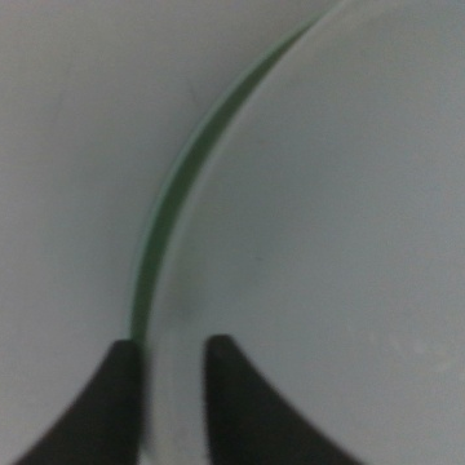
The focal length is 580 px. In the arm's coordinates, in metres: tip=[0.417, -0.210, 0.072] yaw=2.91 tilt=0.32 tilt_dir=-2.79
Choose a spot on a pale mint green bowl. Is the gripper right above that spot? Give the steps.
Pale mint green bowl: at (163, 221)
Going straight down, the gripper lands at: (127, 316)
Gap right in the picture ≈ 0.011 m
Gap up in the picture ≈ 0.025 m
Picture right, in the arm's axes = (cos(yaw), sin(yaw)) = (cos(2.91), sin(2.91)) = (-0.973, 0.230)
Picture up, in the arm's axes = (-sin(yaw), cos(yaw)) = (-0.230, -0.973)
Move = gap right * picture right + gap up * picture up = 0.011 * (-0.973, 0.230) + 0.025 * (-0.230, -0.973) = (-0.016, -0.022) m
Target = tip + move = (0.417, -0.210) + (-0.016, -0.022) = (0.401, -0.232) m
Length of the move = sqrt((-0.016)^2 + (-0.022)^2) = 0.027 m
Lined up (within 0.02 m)? 0.027 >= 0.02, so no
